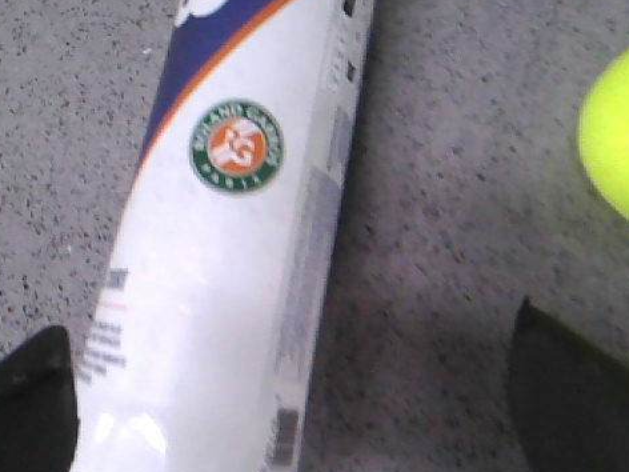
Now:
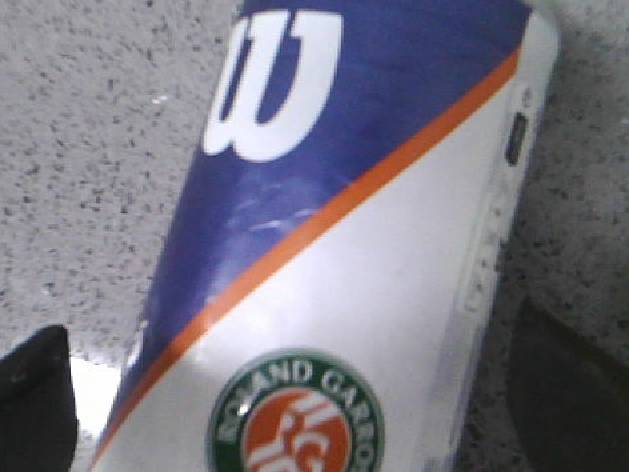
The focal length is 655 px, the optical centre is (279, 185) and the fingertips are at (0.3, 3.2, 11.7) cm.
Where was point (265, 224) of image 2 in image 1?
[210, 45]
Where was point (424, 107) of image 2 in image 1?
out of view
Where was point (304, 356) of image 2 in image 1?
[236, 102]
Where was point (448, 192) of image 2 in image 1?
[309, 21]
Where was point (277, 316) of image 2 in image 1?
[220, 85]
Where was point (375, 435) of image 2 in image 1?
[279, 142]
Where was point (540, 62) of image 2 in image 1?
out of view
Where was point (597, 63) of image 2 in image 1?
out of view
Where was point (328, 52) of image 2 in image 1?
out of view
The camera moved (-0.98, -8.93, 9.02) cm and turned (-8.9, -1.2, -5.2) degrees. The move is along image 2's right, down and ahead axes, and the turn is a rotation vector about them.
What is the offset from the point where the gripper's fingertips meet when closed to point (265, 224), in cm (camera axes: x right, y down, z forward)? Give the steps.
In image 1: (210, 45)
Lens distortion: small
Corrected for the turn = (210, 45) rotated by (8.9, 1.2, 5.2) degrees = (239, -71)
Shift in y = -71 − 224 = -295 px
Pixels from centre = -71 − 185 = -256 px
Depth = (focal length × move down − pixels from centre × move ahead) / shift = (655 × (-8.93) − (-256) × 9.02) / (-295) = (-5849.15 − (-2309.12)) / (-295) = -3540.03 / (-295) = 12.0 cm
Right of the camera = (x − centre x) × depth / focal length = (265 − 279) × 12.0 / 655 = -0.3 cm
Down from the camera = (y − centre y) × depth / focal length = (224 − 185) × 12.0 / 655 = 0.7 cm
Offset = (right, down, depth) − fingertips = (-0.3, 0.7, 12.0) − (0.3, 3.2, 11.7) = (-0.6, -2.5, 0.3) cm
Is that point where the fingertips would close? no
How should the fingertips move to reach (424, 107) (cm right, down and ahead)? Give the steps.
In image 1: out of view, so can't triangulate
Depth ≈ 12.1 cm
Right of the camera = (x − centre x) × depth / focal length = (424 − 279) × 12.1 / 655 = 2.7 cm
Down from the camera = (y − centre y) × depth / focal length = (107 − 185) × 12.1 / 655 = -1.4 cm
Offset = (right, down, depth) − fingertips = (2.7, -1.4, 12.1) − (0.3, 3.2, 11.7) = (2.4, -4.6, 0.4) cm
Is that point where the fingertips would close? no
